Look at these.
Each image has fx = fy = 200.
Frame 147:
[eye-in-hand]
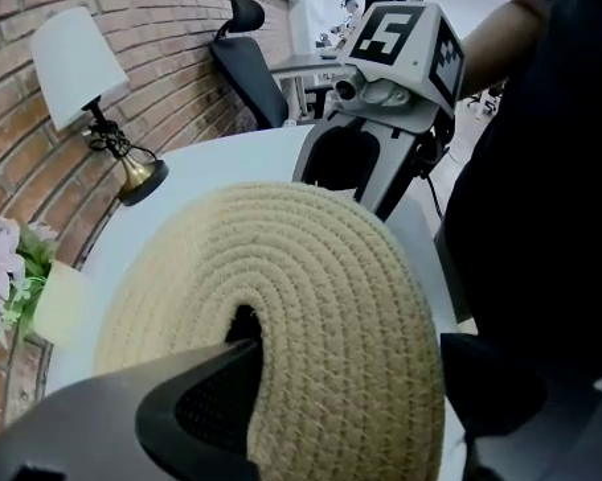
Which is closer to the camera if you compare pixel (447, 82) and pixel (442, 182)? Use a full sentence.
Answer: Between pixel (442, 182) and pixel (447, 82), the nearer to the camera turns out to be pixel (447, 82).
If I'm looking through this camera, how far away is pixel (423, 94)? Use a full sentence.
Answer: The range from the camera to pixel (423, 94) is 9.5 centimetres.
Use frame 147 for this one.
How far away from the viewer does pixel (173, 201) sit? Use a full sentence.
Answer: Pixel (173, 201) sits 34.7 centimetres from the camera.
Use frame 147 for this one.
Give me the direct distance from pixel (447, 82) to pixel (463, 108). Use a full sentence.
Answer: Measured in 3D, the distance from pixel (447, 82) to pixel (463, 108) is 339.1 centimetres.
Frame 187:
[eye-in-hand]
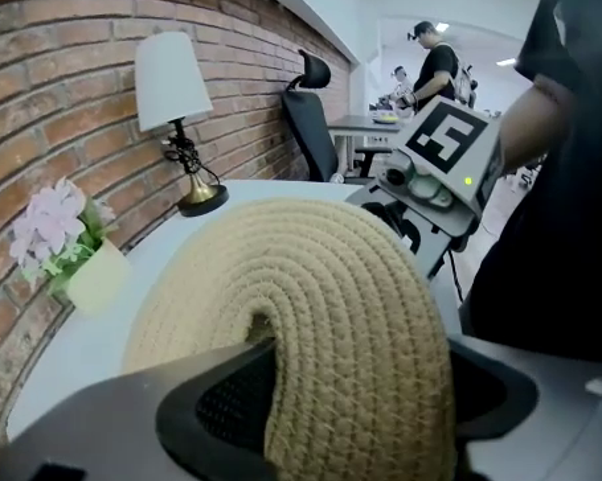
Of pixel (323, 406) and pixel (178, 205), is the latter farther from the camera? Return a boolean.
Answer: True
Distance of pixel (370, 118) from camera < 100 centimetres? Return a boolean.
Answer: False
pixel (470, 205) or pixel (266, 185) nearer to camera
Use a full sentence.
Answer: In the depth comparison of pixel (470, 205) and pixel (266, 185), the closer one is pixel (470, 205).
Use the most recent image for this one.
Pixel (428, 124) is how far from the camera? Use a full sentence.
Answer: Pixel (428, 124) is at a depth of 12.8 centimetres.
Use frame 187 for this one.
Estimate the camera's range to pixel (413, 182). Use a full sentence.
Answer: The distance between the lens and pixel (413, 182) is 14.9 centimetres.
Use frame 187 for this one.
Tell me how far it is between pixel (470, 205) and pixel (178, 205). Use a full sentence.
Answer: The 3D distance between pixel (470, 205) and pixel (178, 205) comes to 56.0 centimetres.
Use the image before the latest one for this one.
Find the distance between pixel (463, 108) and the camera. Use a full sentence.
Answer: Pixel (463, 108) sits 195.7 centimetres from the camera.
